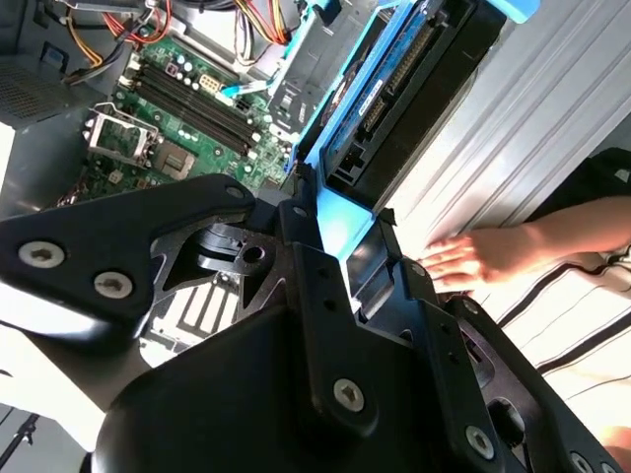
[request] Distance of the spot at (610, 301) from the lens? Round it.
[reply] 50 cm.
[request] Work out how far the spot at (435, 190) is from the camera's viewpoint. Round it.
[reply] 49 cm.
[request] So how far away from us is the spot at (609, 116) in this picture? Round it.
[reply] 44 cm.
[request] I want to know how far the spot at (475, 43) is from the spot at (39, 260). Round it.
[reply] 13 cm.
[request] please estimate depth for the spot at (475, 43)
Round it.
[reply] 12 cm.
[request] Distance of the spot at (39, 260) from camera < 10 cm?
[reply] Yes.
